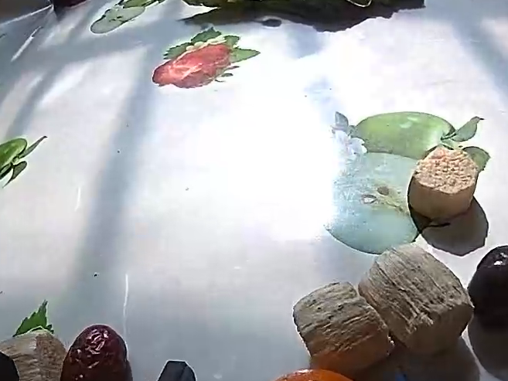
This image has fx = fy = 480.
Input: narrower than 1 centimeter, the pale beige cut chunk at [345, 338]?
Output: Nope.
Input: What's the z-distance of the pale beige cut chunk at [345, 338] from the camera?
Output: 13.1 centimeters.
